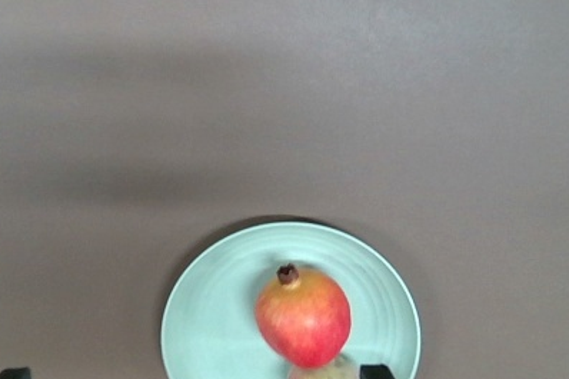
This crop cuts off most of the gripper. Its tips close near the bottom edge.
the plate at (225, 372) depth along approach from the fingertips (centimetres)	33.0
the red fruit at (302, 306) depth along approach from the fingertips (centimetres)	25.3
hand lateral shift for the plate at (225, 372) (centimetres)	right: 0.6
